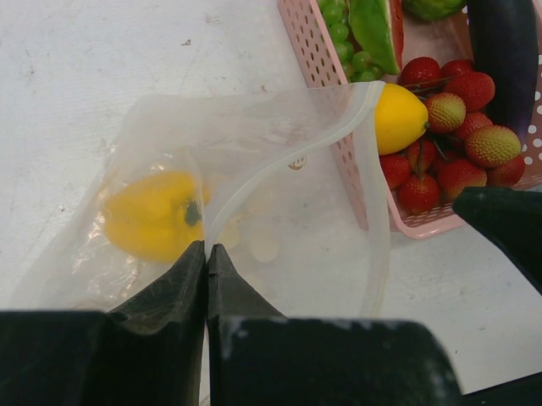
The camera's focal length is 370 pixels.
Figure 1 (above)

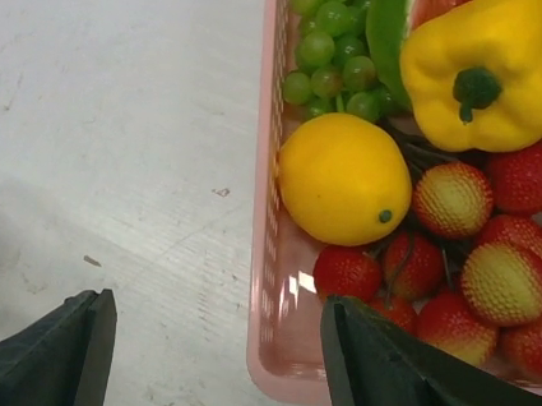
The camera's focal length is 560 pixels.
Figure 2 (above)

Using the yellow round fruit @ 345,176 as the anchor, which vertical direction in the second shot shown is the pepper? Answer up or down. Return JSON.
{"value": "up"}
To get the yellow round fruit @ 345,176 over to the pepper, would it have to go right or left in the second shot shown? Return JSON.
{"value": "right"}
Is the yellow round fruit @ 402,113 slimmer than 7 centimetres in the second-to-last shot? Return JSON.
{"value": true}
